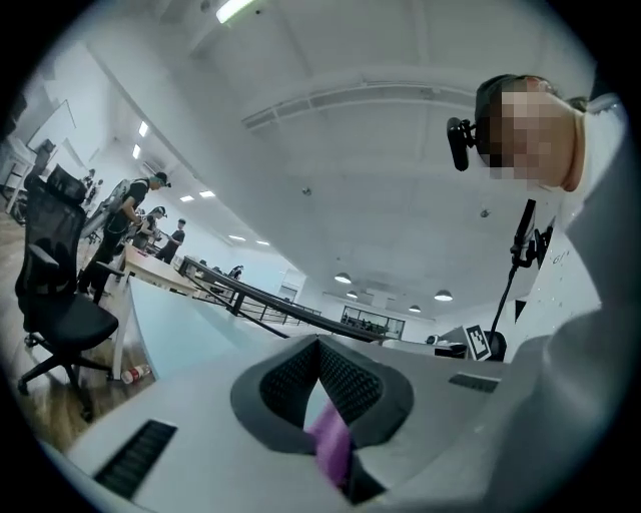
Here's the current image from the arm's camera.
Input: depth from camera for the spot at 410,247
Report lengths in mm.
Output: 3953 mm
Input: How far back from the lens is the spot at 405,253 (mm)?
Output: 4257 mm
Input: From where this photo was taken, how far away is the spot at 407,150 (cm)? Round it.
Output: 199 cm
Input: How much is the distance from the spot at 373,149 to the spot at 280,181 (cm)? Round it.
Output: 219 cm
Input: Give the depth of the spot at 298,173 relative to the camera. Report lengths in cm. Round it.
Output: 322 cm
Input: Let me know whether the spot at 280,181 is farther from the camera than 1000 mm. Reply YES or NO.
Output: YES
